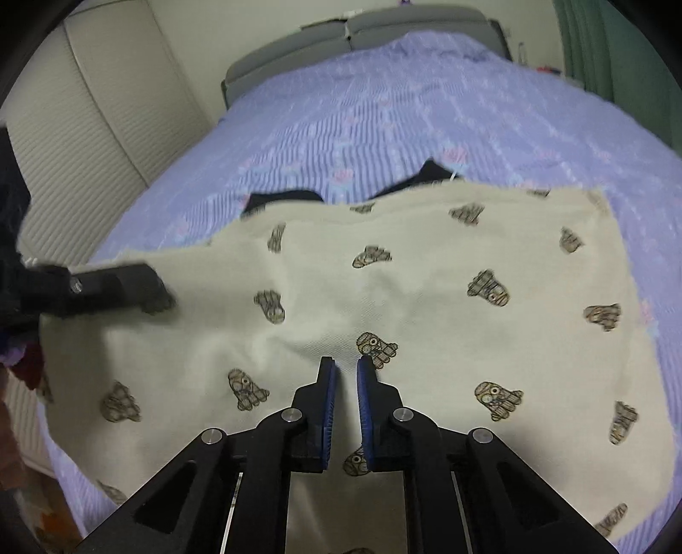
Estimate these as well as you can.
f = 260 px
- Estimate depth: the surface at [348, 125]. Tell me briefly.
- Around 29.5 centimeters.
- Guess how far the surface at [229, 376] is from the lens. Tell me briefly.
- 12.5 centimeters from the camera.
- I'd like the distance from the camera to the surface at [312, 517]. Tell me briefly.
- Approximately 8.4 centimeters.
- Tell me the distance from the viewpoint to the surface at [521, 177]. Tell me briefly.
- Approximately 16.0 centimeters.
